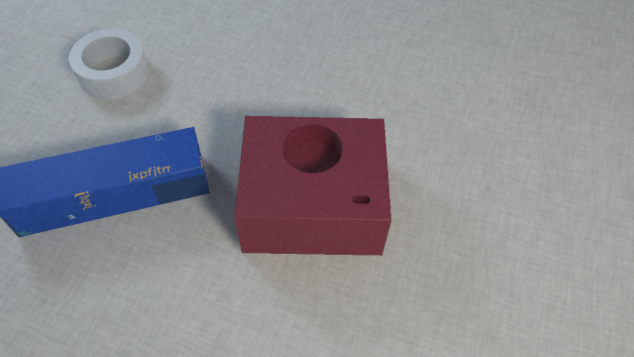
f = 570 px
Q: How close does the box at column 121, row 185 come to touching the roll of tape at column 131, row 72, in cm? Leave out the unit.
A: 6.1
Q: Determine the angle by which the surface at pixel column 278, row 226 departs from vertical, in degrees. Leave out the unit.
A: 0
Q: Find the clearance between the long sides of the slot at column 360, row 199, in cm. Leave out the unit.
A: 0.5
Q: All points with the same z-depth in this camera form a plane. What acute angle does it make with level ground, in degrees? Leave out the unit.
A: 33
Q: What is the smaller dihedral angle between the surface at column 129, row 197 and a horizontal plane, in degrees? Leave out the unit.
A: 90
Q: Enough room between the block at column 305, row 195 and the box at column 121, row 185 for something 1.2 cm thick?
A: yes
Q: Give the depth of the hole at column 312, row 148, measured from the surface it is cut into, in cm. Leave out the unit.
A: 1.5
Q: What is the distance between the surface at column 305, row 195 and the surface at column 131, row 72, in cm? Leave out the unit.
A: 16.1
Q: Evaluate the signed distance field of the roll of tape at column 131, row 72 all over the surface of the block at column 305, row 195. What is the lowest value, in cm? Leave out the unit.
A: 9.8
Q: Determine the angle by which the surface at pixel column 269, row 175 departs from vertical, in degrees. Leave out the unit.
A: 90
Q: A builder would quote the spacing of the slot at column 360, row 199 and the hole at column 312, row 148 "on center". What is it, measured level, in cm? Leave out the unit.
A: 4.2
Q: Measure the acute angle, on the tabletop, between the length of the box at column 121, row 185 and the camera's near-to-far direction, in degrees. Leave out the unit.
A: 72
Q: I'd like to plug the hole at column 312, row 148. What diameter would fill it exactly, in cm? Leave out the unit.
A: 3.3
